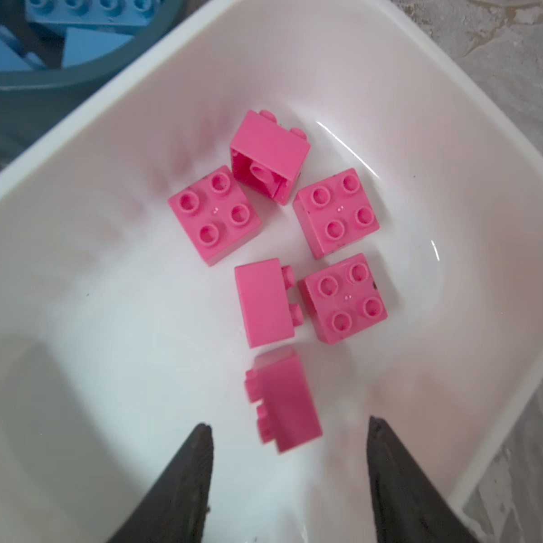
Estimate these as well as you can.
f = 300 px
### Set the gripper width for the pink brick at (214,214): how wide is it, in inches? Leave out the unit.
1.2

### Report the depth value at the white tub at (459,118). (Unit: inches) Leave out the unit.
4.6

